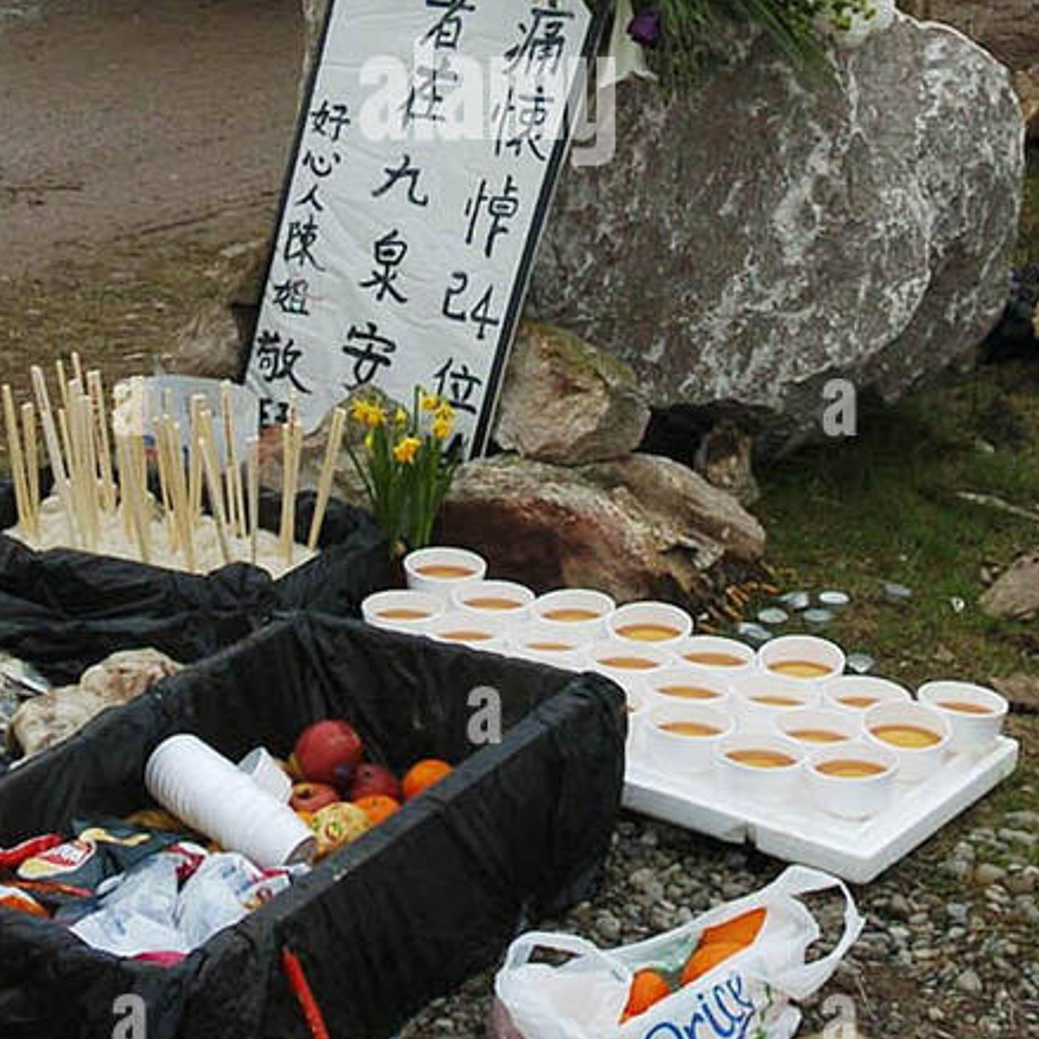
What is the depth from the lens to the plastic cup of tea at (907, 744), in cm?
456.6
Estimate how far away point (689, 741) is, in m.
4.484
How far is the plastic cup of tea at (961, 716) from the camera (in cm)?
459.8
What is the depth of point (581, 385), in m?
5.461
